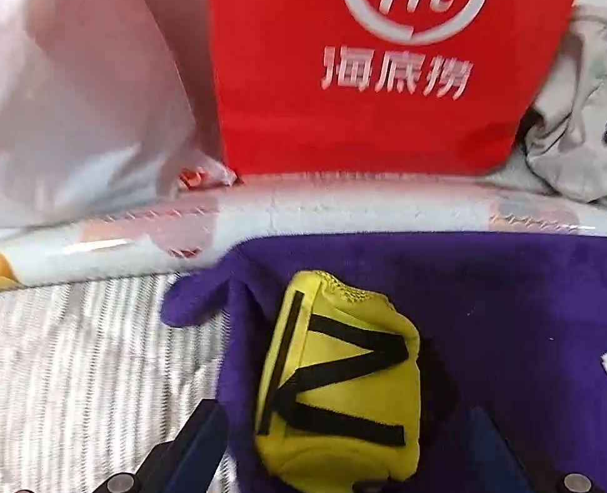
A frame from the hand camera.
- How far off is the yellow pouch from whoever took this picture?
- 6.1 in
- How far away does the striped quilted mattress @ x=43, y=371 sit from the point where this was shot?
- 7.2 in
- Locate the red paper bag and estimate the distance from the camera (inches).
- x=393, y=27, 7.7 in
